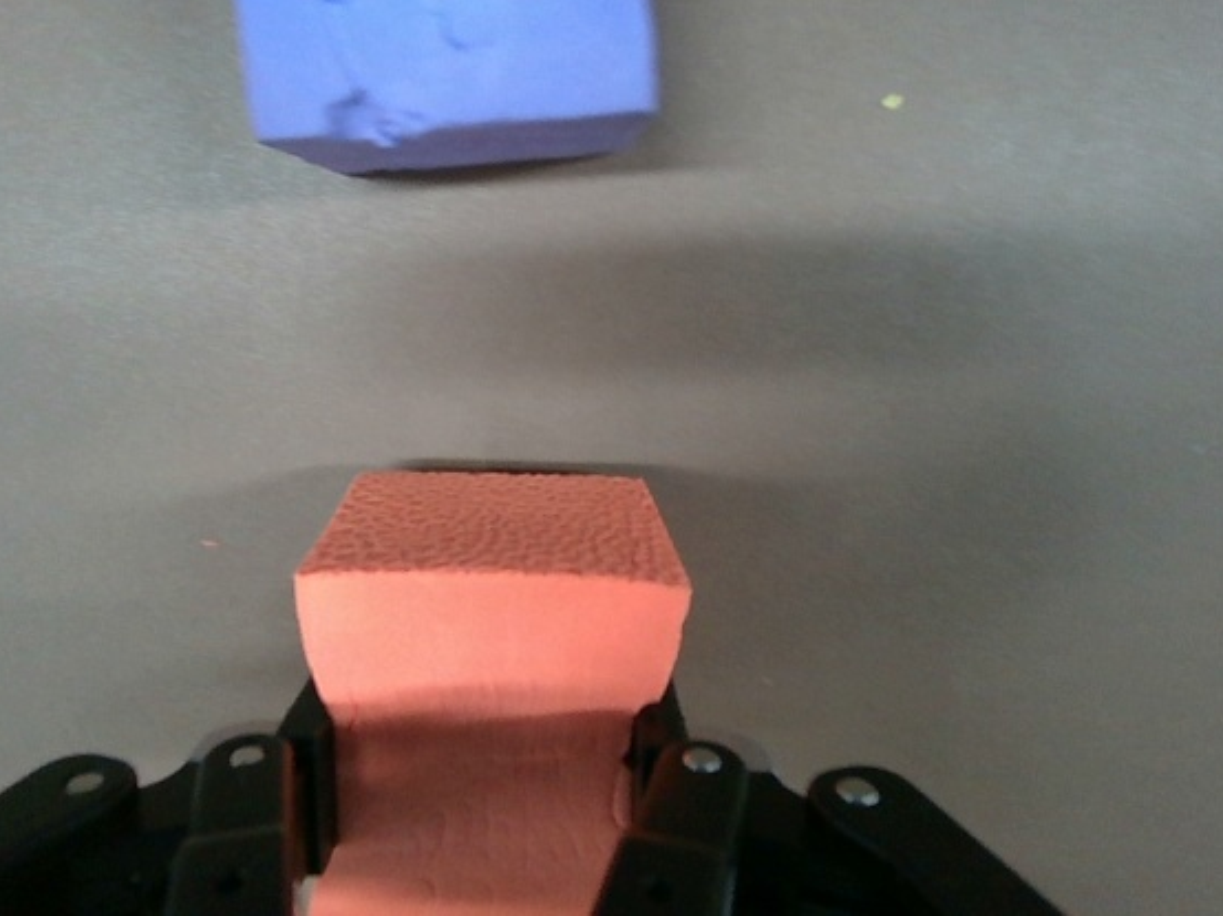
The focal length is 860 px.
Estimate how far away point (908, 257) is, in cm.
19.1
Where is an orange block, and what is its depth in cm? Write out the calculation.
Location: (491, 619)
Edge pixels: (321, 694), (658, 694)
Span in the image = 658 - 321 = 337 px
True span: about 5.2 cm
Depth = focal length * true span / span in the image = 860 * 5.2 / 337 = 13.3 cm
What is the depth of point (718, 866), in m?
0.088
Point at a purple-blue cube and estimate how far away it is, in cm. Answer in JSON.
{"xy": [447, 9], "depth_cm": 12.6}
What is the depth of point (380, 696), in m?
0.133
